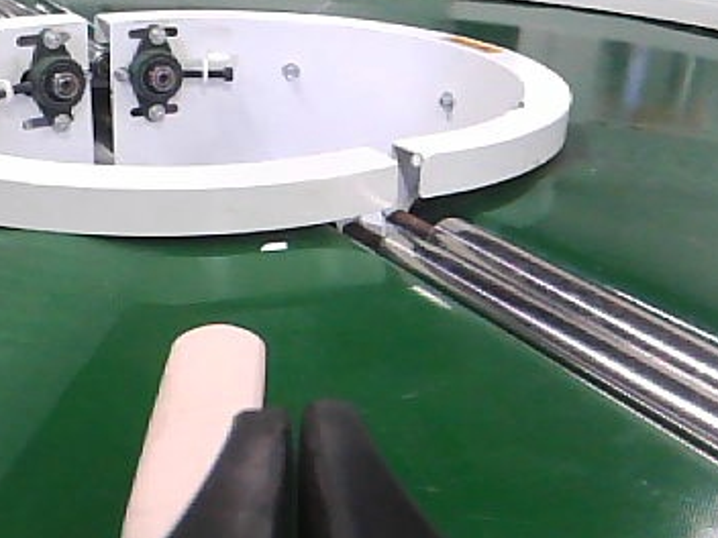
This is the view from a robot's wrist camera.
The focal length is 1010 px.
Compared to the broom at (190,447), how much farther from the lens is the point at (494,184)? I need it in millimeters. Roughly 456 mm.
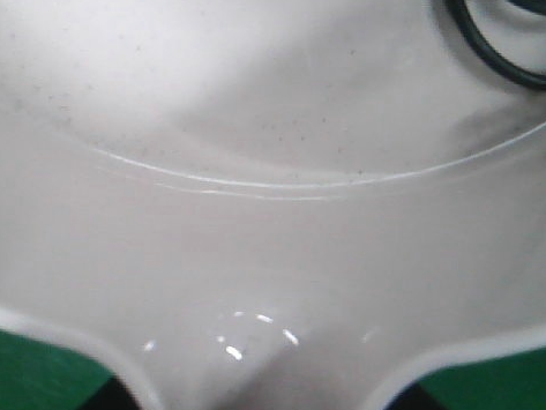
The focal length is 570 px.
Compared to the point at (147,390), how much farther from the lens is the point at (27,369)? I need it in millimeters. Roughly 107 mm.
